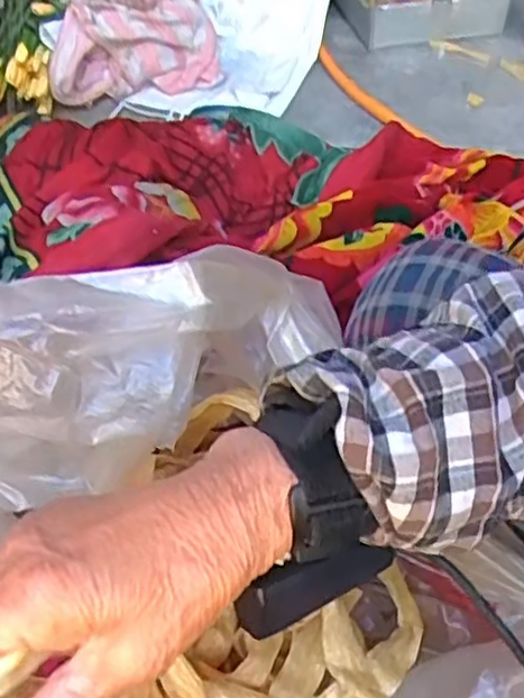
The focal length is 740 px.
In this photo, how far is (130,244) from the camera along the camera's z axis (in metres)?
0.516

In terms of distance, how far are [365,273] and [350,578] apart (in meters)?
0.308

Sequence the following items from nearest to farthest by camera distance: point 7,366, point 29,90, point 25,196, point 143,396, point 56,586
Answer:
point 56,586 < point 7,366 < point 143,396 < point 25,196 < point 29,90

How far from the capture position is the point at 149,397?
1.076 ft

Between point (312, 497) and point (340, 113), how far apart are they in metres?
0.899

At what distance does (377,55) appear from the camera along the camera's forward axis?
1113mm

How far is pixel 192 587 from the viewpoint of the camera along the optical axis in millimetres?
245

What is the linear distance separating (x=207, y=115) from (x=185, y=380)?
397 millimetres

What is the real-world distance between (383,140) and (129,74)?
52.2 centimetres

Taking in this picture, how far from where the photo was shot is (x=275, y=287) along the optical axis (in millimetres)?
378

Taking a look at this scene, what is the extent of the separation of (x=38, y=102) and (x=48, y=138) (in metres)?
0.514

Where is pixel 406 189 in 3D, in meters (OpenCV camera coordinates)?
(0.126, -0.139, 0.646)

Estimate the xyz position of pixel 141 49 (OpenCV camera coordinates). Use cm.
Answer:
(-16.4, -40.9, 104.1)

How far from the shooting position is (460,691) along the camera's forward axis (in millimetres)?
357

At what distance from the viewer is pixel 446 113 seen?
110.1 centimetres

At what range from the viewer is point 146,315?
1.024 feet

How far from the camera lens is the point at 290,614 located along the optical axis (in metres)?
0.301

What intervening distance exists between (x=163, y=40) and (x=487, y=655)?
927mm

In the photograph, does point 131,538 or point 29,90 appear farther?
point 29,90

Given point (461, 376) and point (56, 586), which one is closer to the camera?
point (56, 586)

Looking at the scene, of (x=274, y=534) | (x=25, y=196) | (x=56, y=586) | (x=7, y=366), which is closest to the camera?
(x=56, y=586)

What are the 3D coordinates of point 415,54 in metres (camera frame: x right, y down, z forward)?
(0.230, -0.439, 1.120)

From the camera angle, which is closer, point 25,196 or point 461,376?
point 461,376
